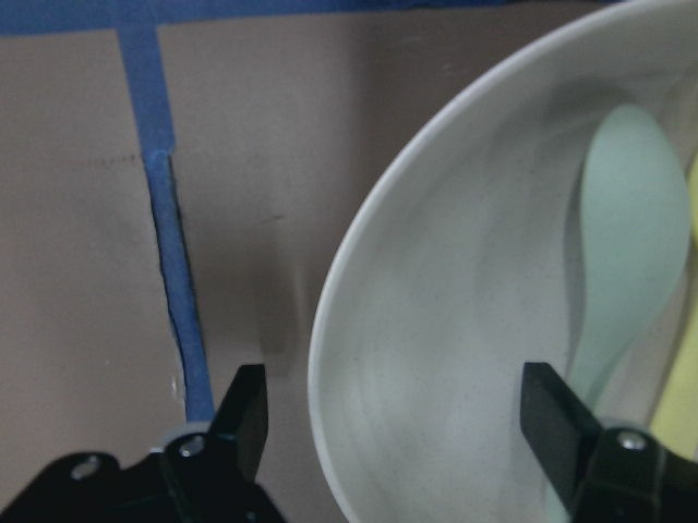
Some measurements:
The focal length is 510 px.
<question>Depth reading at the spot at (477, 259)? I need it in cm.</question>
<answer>Around 15.8 centimetres</answer>
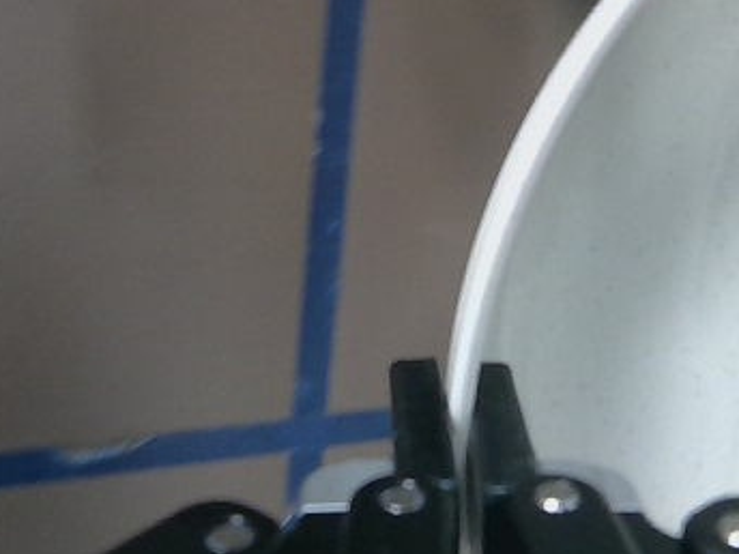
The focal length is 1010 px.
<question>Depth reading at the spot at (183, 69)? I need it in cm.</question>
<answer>Around 22.3 centimetres</answer>
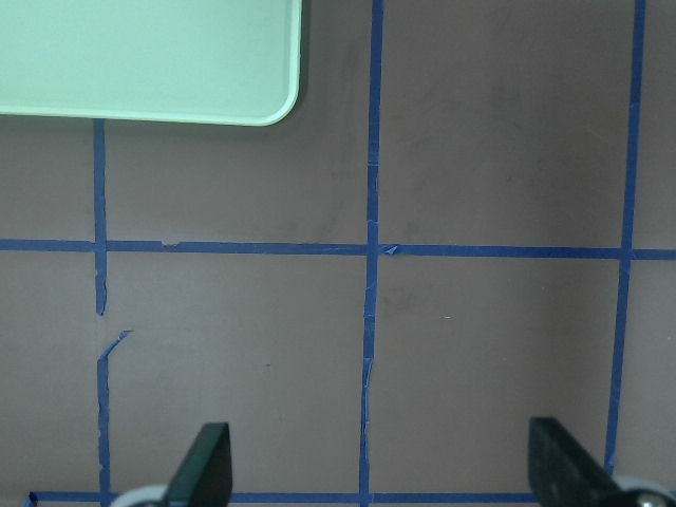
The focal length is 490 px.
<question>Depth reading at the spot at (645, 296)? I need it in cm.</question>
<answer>Around 45.5 centimetres</answer>
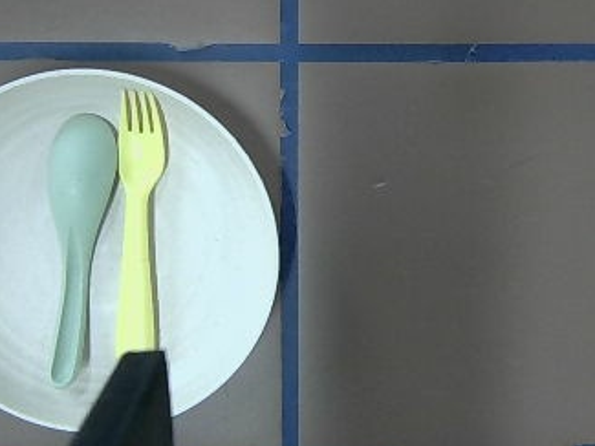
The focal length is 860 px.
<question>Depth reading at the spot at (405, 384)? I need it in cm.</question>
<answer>Around 49.9 centimetres</answer>
